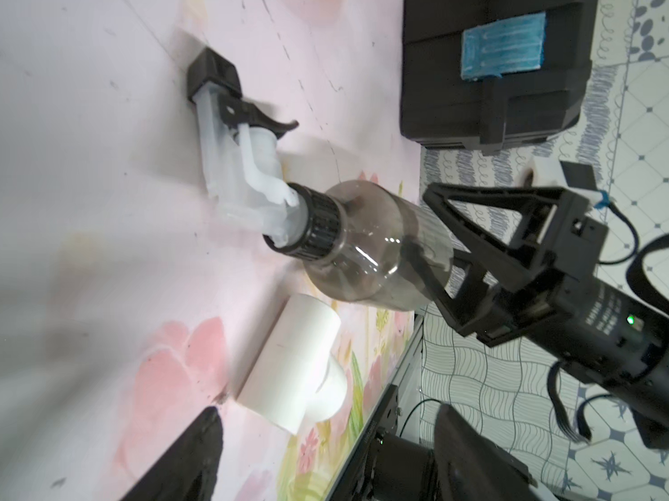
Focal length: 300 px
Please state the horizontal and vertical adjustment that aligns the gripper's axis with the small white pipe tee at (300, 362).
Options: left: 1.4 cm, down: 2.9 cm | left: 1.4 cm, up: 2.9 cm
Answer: left: 1.4 cm, down: 2.9 cm
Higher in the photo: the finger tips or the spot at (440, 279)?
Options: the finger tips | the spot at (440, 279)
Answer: the spot at (440, 279)
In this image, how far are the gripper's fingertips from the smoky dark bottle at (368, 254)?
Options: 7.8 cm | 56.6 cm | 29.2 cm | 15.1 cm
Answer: 7.8 cm
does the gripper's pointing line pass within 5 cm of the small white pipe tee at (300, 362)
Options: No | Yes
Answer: Yes
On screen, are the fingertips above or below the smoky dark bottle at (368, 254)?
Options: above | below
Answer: below
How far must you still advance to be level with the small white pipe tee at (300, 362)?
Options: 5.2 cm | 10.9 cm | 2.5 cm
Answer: 5.2 cm
